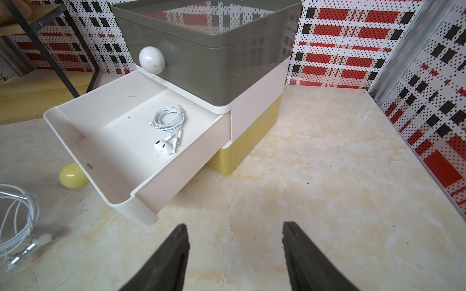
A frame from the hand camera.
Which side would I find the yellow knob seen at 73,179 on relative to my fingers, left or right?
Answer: left
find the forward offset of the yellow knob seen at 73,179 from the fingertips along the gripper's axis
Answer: 8.4 cm
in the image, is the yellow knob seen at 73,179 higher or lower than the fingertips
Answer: higher
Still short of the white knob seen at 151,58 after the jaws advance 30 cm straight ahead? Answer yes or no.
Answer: no
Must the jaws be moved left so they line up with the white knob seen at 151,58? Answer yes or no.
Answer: yes
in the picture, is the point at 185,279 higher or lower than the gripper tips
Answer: lower
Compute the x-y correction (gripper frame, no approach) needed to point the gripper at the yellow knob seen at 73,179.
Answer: left 18.3 cm / down 2.8 cm
